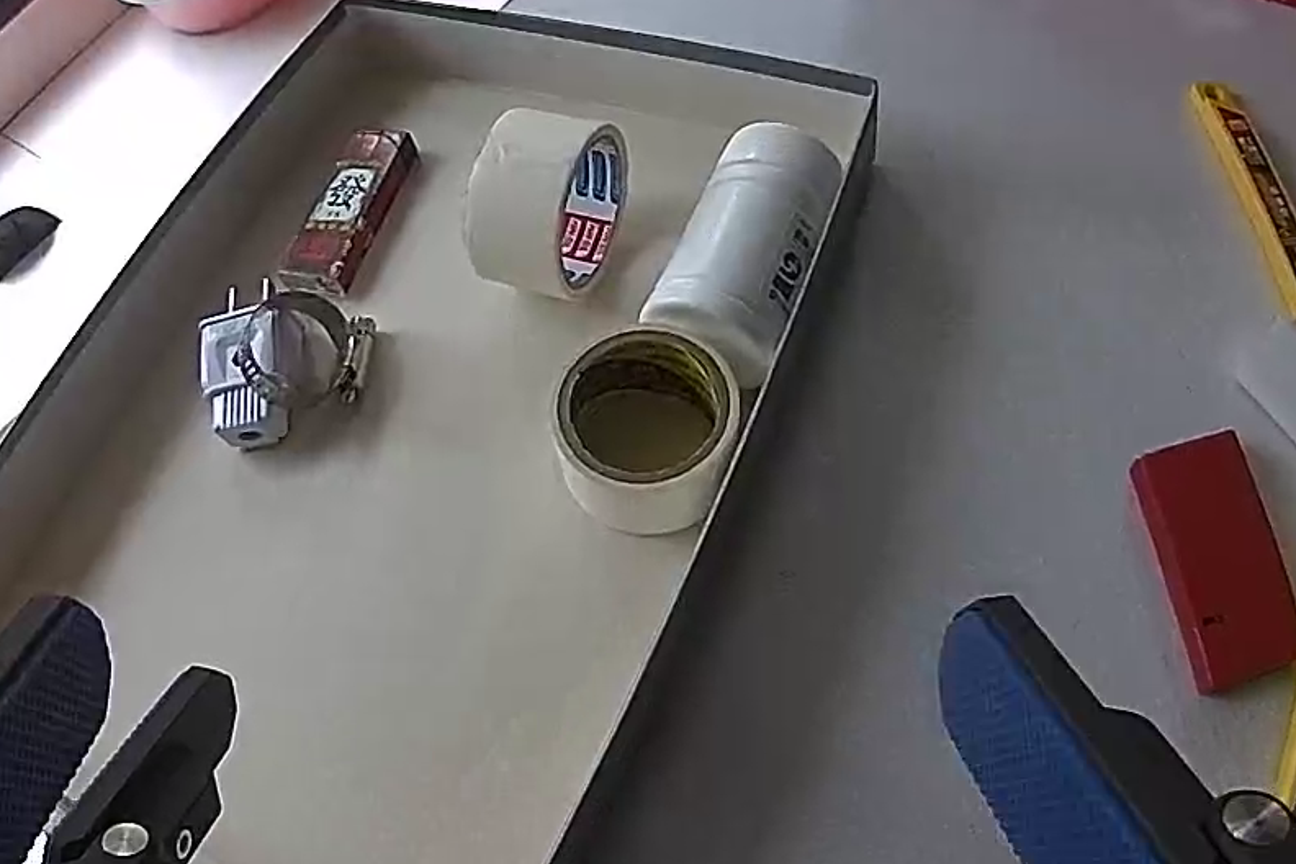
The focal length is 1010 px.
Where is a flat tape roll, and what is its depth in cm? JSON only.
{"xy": [645, 429], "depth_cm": 27.8}
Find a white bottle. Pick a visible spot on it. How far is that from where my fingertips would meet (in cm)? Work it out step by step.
Where the fingertips would meet: pixel (530, 591), depth ~ 12.9 cm
White bottle: pixel (748, 225), depth ~ 26.2 cm
Ahead = object depth - fingertip depth = 26.2 - 12.9 = 13.3 cm
Right of the fingertips ~ 5.9 cm
Down from the fingertips ~ -6.0 cm
Distance = sqrt(ahead**2 + right**2 + down**2) = sqrt(13.3**2 + 5.9**2 + (-6.0)**2) = 15.7 cm
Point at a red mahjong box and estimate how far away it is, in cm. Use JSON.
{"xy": [355, 208], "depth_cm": 33.5}
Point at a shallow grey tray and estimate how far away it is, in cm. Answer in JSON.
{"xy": [773, 405], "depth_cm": 25.8}
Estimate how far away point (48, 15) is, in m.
1.419
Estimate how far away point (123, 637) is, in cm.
27.5
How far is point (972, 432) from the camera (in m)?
0.258
